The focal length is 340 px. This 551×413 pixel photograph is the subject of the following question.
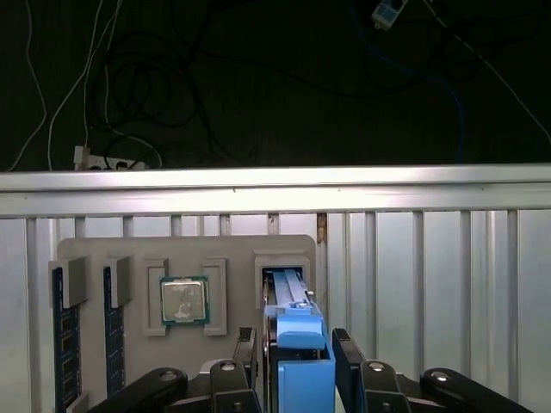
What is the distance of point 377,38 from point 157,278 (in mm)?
1117

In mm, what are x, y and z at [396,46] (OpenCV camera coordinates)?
(393, -534, 1097)

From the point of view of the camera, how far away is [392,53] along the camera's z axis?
109.8cm

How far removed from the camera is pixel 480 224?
11.02 inches

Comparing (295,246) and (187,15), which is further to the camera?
(187,15)

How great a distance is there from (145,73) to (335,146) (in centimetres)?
66.0

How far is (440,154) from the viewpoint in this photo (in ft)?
3.638

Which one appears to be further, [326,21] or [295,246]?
[326,21]

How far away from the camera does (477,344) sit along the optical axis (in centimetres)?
28.2

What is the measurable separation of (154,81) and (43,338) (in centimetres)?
99.2

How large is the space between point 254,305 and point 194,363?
67 mm

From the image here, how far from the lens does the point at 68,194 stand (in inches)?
10.87

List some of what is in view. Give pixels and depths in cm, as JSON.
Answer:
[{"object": "disk", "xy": [292, 297], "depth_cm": 16.6}, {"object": "processor chip", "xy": [182, 299], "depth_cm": 25.7}, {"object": "grey tray", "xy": [233, 249], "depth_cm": 27.0}]

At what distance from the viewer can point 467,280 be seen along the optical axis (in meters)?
0.281

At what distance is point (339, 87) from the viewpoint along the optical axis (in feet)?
3.600

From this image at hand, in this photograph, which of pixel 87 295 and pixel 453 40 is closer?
pixel 87 295

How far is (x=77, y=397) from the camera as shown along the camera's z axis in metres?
0.262

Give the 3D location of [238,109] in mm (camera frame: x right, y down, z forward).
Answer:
(-118, -326, 1095)
